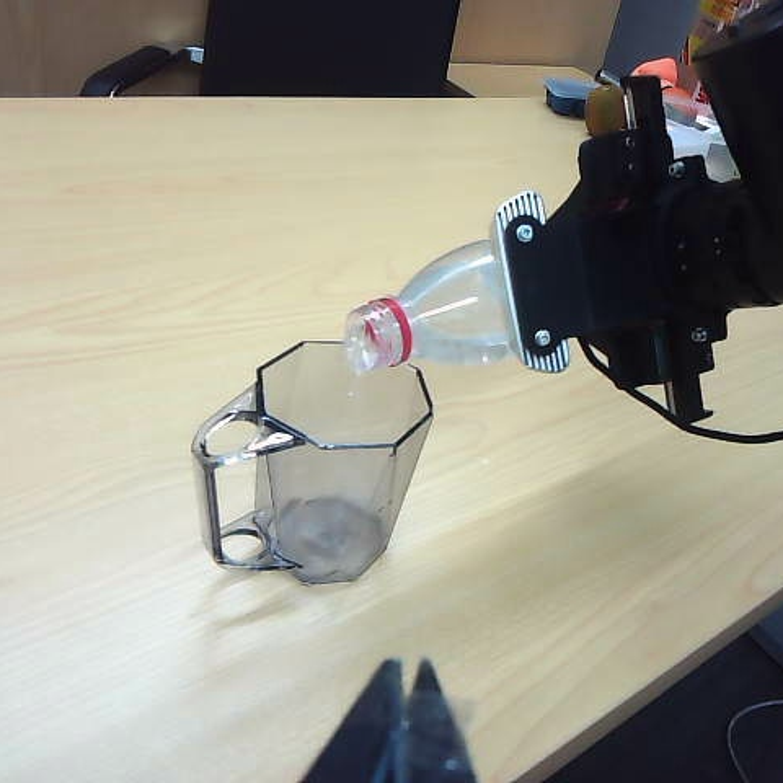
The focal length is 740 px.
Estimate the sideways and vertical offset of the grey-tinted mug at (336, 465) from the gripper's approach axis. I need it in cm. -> Move the gripper 5 centimetres left and 10 centimetres down.
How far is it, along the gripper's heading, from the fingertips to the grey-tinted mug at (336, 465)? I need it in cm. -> 20 centimetres from the fingertips.
